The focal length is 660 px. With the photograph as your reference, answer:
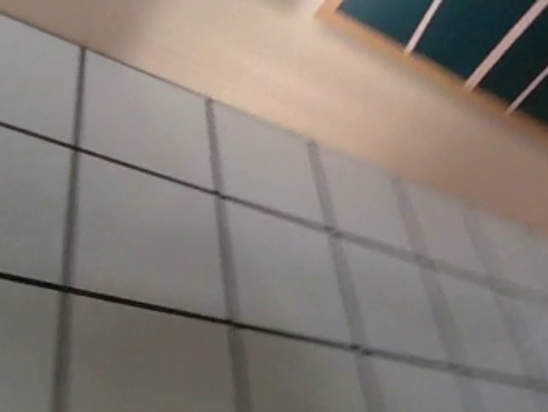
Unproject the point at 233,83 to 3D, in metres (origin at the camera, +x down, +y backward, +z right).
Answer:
(-0.093, -0.504, -0.031)

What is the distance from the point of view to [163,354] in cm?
34.6

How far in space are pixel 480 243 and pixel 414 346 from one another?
20.1 centimetres

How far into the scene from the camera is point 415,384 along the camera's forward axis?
448mm

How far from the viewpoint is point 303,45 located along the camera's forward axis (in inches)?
19.14

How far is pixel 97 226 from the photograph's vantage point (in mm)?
372

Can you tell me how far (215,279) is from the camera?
1.311 ft

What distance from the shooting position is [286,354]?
396 millimetres

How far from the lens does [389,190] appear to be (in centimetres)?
58.9

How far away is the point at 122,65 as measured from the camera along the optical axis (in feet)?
1.554

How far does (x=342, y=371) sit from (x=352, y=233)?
0.131 m

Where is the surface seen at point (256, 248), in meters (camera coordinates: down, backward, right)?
(0.028, -0.439, -0.011)

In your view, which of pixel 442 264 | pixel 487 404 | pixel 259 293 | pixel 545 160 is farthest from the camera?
pixel 545 160

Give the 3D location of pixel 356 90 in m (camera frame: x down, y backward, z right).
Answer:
(-0.092, -0.526, 0.066)

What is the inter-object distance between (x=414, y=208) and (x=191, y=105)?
229 mm

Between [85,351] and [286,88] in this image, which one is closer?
[85,351]

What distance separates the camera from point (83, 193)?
1.253ft

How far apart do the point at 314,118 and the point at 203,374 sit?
0.260 metres

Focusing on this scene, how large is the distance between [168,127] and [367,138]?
7.42 inches

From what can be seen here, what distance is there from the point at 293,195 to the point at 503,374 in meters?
0.223

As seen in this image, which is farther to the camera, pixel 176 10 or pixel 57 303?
pixel 176 10

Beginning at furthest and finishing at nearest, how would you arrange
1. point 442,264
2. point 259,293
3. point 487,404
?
point 442,264, point 487,404, point 259,293

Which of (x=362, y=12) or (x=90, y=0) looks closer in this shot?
(x=90, y=0)
